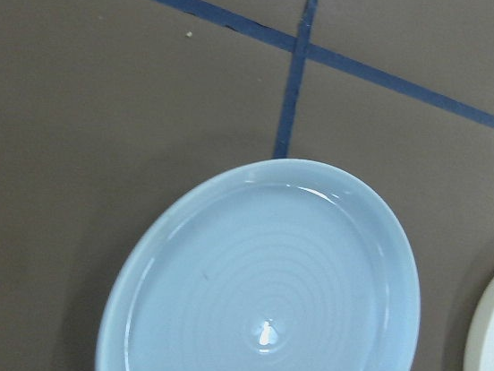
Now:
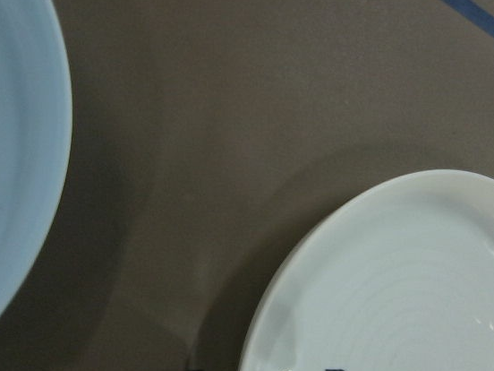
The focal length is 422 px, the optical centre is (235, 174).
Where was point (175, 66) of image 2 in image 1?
[415, 226]
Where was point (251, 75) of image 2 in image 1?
[445, 217]
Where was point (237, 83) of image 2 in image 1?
[440, 224]
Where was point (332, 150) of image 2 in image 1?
[484, 243]
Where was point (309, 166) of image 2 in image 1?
[476, 256]
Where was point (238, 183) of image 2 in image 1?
[448, 276]
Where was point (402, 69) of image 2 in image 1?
out of view
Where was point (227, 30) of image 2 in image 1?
[432, 197]
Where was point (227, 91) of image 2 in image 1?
[437, 230]
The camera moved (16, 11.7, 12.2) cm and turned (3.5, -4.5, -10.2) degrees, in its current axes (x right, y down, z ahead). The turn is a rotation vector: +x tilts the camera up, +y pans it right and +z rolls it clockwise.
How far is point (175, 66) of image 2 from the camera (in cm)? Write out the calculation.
In image 1: (415, 226)
Lens distortion: small
Without the rotation = (415, 226) rotated by (-3.5, 4.5, 10.2) degrees = (443, 291)
Disparity in x = 443 - 175 = 268 px
Pixels from centre = 443 - 235 = 208 px
Depth = (focal length * move right - pixels from centre * move ahead) / disparity = (422 * 16 - 208 * 12.2) / 268 = (6752 - 2537.6) / 268 = 4214.4 / 268 = 15.7 cm
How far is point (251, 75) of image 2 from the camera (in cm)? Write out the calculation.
In image 1: (445, 217)
Lens distortion: small
Without the rotation = (445, 217) rotated by (-3.5, 4.5, 10.2) degrees = (476, 287)
Disparity in x = 476 - 251 = 225 px
Pixels from centre = 476 - 235 = 241 px
Depth = (focal length * move right - pixels from centre * move ahead) / disparity = (422 * 16 - 241 * 12.2) / 225 = (6752 - 2940.2) / 225 = 3811.8 / 225 = 16.9 cm
